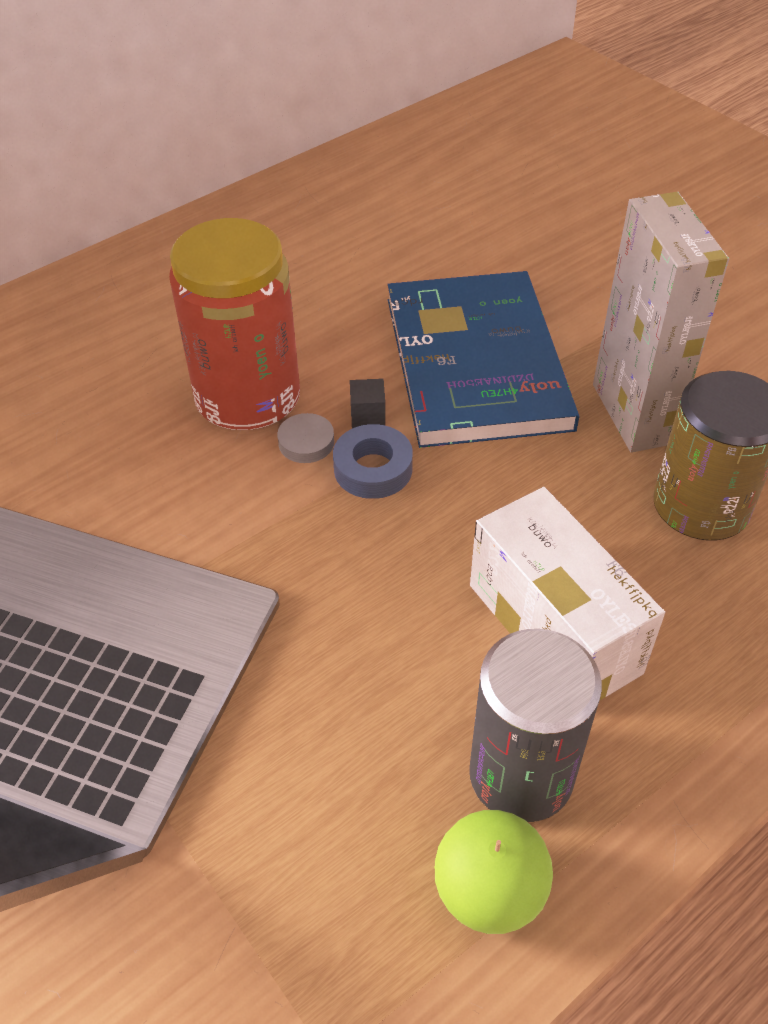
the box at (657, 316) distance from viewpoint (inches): 29.2
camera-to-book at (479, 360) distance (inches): 34.8
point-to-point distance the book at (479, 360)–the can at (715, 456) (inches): 9.6
